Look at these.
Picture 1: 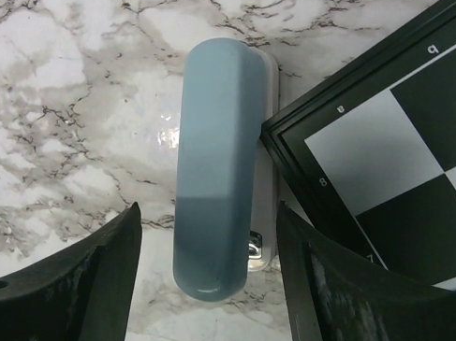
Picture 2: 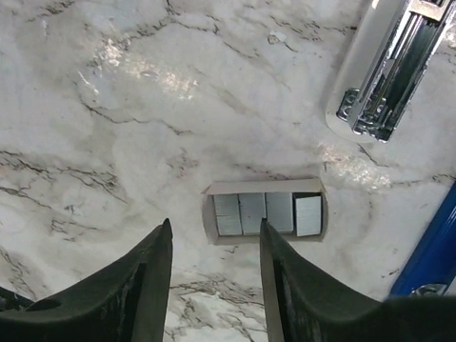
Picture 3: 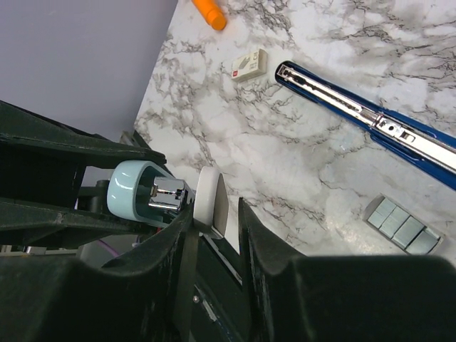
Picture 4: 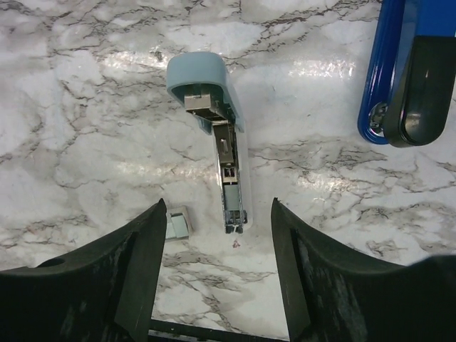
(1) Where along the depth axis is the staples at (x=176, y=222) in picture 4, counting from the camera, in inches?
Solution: 10.2
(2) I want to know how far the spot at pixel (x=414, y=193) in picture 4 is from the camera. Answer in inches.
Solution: 9.3
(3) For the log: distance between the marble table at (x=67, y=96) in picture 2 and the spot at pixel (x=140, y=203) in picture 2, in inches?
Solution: 2.5
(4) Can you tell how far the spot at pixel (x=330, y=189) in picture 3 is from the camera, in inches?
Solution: 11.8
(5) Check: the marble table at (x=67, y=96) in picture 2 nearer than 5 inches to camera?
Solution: No
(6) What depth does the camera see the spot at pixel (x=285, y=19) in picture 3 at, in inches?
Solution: 14.8
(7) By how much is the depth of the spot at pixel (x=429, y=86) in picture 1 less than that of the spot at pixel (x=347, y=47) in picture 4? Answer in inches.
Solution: 3.4
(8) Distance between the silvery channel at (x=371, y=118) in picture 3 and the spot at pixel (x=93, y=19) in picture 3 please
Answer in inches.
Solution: 22.6
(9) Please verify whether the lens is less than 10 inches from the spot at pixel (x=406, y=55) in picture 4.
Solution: Yes
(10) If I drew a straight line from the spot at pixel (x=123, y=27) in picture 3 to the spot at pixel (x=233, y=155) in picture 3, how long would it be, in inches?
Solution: 16.2
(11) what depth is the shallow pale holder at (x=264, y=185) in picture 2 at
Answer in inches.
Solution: 7.2
